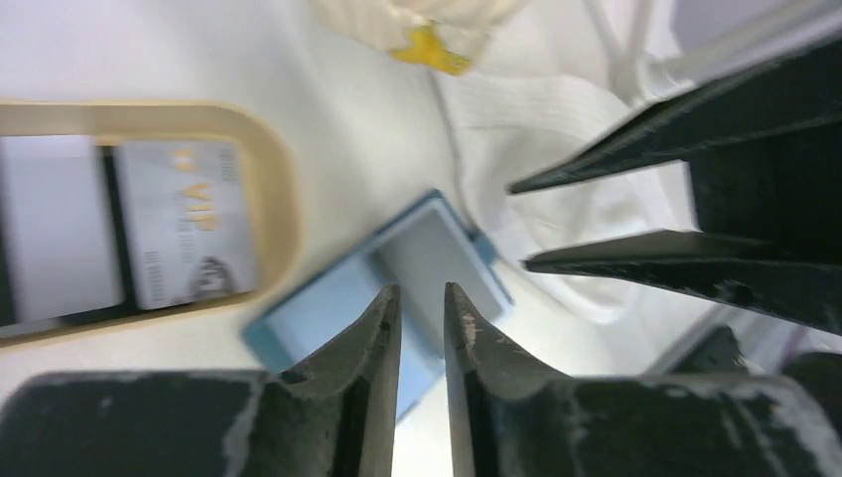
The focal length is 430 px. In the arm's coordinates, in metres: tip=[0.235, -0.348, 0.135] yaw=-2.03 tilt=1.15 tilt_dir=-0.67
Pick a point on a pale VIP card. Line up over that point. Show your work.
Pale VIP card: pixel (183, 194)
Going straight down, the gripper lands at: (337, 310)
Offset right in the picture ≈ -0.086 m
Offset up in the picture ≈ 0.059 m
Picture right, in the arm's axes = (cos(yaw), sin(yaw)) = (cos(-2.03), sin(-2.03)) = (-0.443, -0.896)
Picture up, in the arm's axes = (-sin(yaw), cos(yaw)) = (0.896, -0.443)
Move = offset right × picture right + offset up × picture up = -0.086 × (-0.443, -0.896) + 0.059 × (0.896, -0.443) = (0.091, 0.051) m
Target = tip + move = (0.235, -0.348) + (0.091, 0.051) = (0.326, -0.297) m
Length of the move = √(0.091² + 0.051²) = 0.104 m
Lined up to begin with (within 0.02 m)? 0.104 ≥ 0.02, so no
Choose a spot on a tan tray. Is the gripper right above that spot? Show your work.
Tan tray: pixel (112, 121)
Going straight down, the gripper lands at: (337, 310)
Offset right in the picture ≈ -0.118 m
Offset up in the picture ≈ 0.085 m
Picture right, in the arm's axes = (cos(yaw), sin(yaw)) = (cos(-2.03), sin(-2.03)) = (-0.443, -0.896)
Picture up, in the arm's axes = (-sin(yaw), cos(yaw)) = (0.896, -0.443)
Move = offset right × picture right + offset up × picture up = -0.118 × (-0.443, -0.896) + 0.085 × (0.896, -0.443) = (0.128, 0.068) m
Target = tip + move = (0.235, -0.348) + (0.128, 0.068) = (0.363, -0.280) m
Length of the move = √(0.128² + 0.068²) = 0.145 m
Lined up (within 0.02 m)? 0.145 ≥ 0.02, so no
